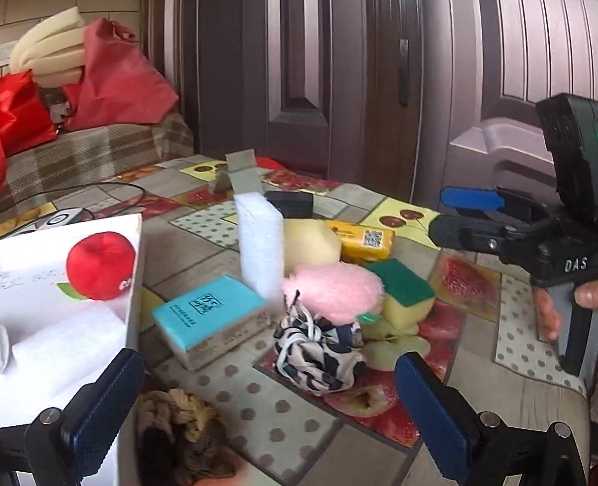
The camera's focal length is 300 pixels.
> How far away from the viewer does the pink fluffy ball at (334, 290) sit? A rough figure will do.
Relative to the camera, the pink fluffy ball at (334, 290) sits at a depth of 207 mm.
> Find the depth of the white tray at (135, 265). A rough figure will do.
The camera sees the white tray at (135, 265) at a depth of 215 mm.
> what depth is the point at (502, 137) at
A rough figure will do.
The point at (502, 137) has a depth from the camera of 541 mm.
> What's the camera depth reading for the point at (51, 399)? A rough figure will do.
The depth at the point at (51, 399) is 128 mm.
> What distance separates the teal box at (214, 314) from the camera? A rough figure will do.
The teal box at (214, 314) has a depth from the camera of 194 mm.
